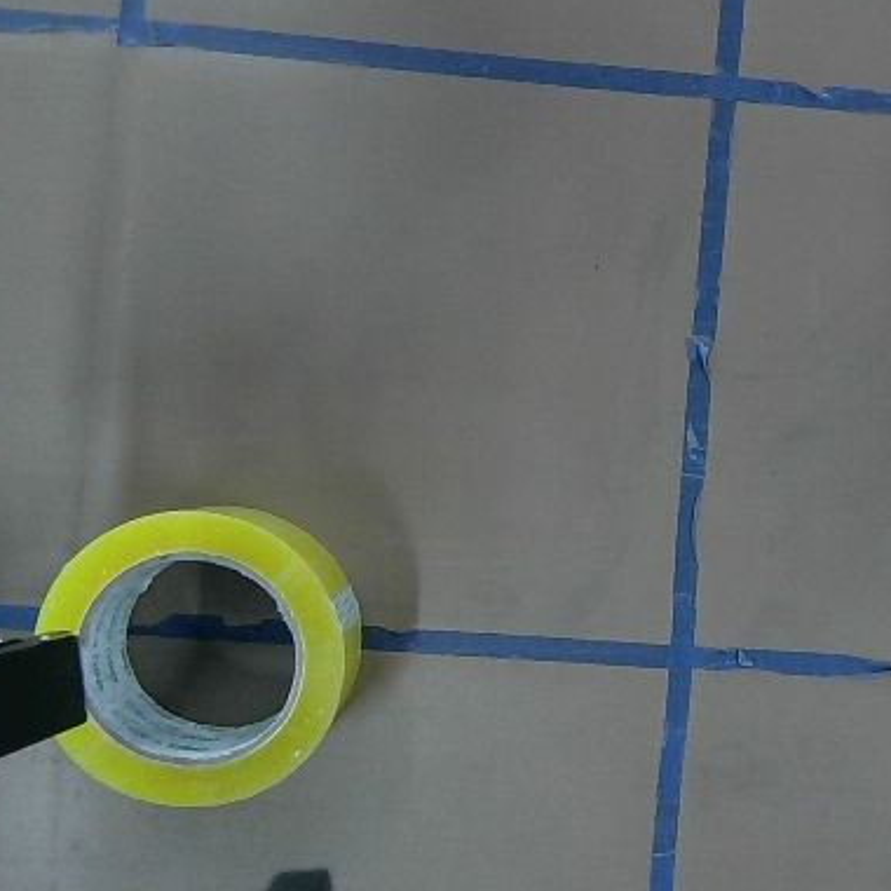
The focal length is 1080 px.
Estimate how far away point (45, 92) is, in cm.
43.2
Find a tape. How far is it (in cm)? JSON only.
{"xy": [141, 749], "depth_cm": 39.7}
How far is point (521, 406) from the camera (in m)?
0.448
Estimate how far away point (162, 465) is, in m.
0.441
